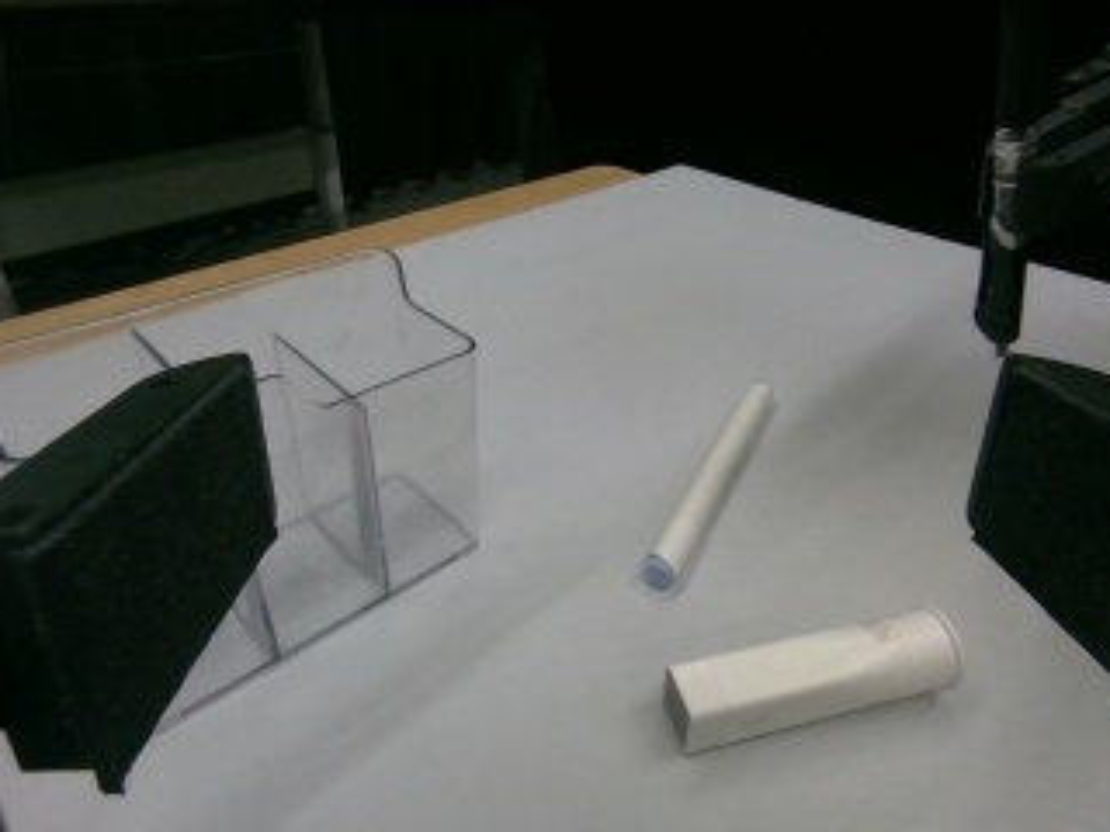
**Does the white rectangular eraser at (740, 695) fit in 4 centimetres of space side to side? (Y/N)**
Y

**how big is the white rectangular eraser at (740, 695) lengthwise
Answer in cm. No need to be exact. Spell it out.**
nine centimetres

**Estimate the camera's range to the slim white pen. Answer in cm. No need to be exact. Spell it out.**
twenty-eight centimetres

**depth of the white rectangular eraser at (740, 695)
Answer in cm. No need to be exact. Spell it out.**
twenty-two centimetres

